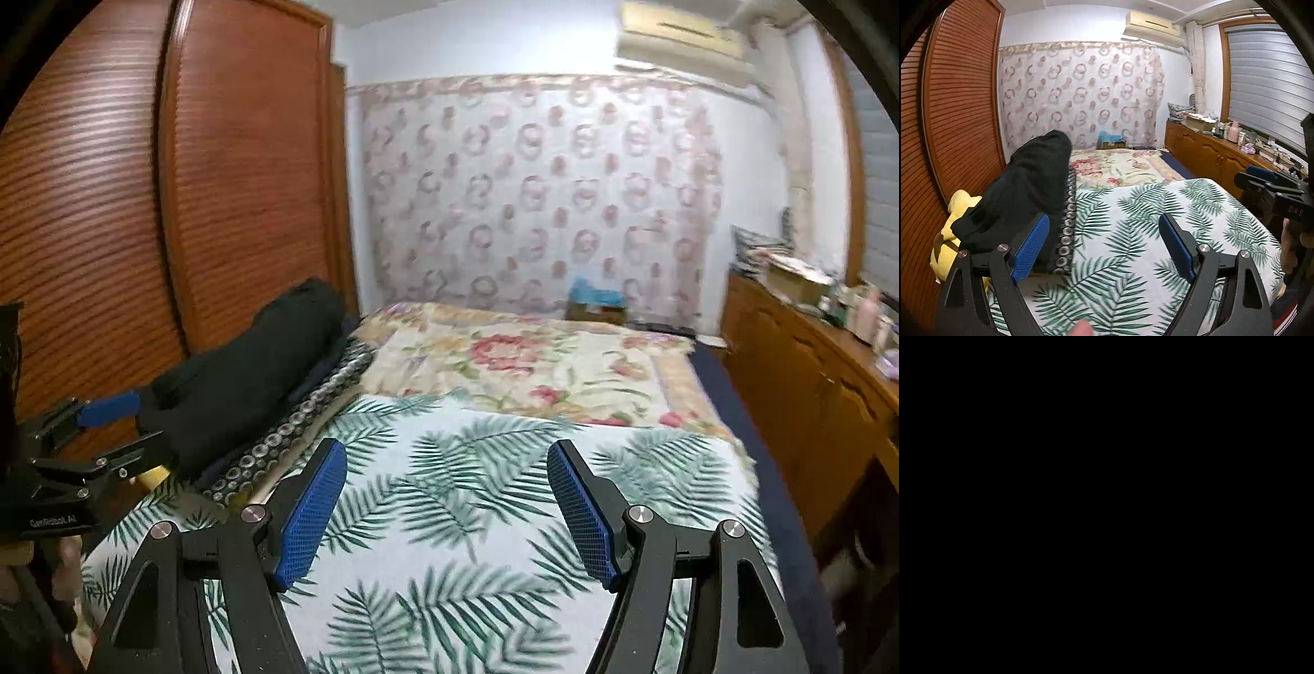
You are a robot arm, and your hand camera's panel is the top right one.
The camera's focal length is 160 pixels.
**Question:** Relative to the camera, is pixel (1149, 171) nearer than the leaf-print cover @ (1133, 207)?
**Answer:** No

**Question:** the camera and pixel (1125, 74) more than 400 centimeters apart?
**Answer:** No

